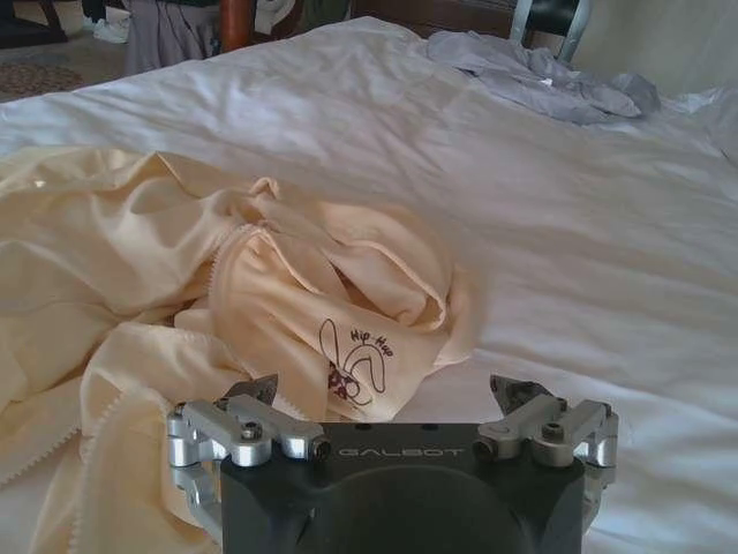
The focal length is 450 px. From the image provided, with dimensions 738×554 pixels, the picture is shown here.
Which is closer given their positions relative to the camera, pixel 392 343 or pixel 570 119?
pixel 392 343

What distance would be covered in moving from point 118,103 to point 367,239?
0.500 m

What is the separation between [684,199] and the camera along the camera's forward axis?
2.105 ft

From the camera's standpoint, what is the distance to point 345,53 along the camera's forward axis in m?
1.116

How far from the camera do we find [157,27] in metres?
2.451

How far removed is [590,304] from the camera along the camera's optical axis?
1.369ft

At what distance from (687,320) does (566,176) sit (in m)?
0.313

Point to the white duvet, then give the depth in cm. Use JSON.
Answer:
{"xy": [554, 230], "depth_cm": 53.6}

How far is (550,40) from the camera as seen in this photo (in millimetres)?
1951

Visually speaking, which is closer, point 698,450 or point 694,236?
point 698,450

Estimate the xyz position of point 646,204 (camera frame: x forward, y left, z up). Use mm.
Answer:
(611, -384, 102)

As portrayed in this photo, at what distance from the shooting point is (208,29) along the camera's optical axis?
2.517 meters

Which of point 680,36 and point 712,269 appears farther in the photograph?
point 680,36

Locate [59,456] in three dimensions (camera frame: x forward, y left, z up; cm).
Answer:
(24.2, 16.5, -9.6)

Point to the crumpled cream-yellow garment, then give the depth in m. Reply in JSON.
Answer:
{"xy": [230, 300], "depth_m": 0.297}

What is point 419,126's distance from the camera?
2.430 feet

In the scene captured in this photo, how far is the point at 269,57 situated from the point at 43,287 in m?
0.829

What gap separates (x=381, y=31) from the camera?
1431 mm

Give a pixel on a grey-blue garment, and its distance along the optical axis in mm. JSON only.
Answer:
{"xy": [542, 82], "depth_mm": 990}

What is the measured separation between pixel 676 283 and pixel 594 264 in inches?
3.18
